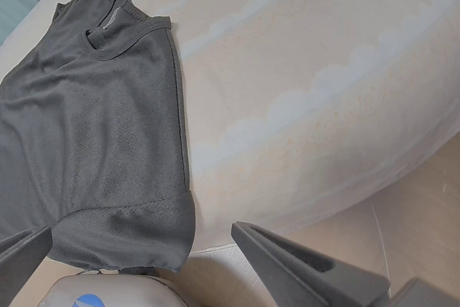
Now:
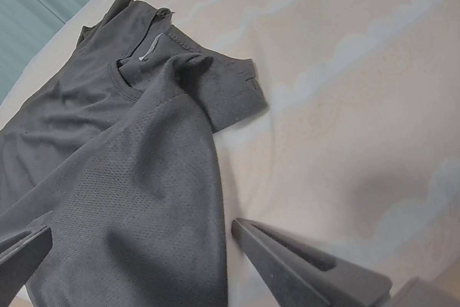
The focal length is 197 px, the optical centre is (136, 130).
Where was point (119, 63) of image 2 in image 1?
[88, 32]
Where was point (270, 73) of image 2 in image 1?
[189, 30]
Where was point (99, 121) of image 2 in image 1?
[73, 78]
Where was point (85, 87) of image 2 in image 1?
[60, 53]
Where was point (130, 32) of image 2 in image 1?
[98, 7]
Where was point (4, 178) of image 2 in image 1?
out of view
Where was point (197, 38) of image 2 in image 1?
[147, 10]
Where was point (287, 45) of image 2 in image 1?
[204, 11]
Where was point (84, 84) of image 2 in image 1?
[59, 52]
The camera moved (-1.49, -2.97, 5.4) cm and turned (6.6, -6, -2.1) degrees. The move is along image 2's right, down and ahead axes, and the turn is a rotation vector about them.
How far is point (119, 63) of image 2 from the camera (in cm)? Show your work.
In image 1: (88, 32)
Lens distortion: too large to triangulate
Depth by eye ≈ 20.5 cm
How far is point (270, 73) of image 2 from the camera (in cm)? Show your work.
In image 1: (189, 30)
Lens distortion: too large to triangulate
Depth by eye ≈ 9.6 cm
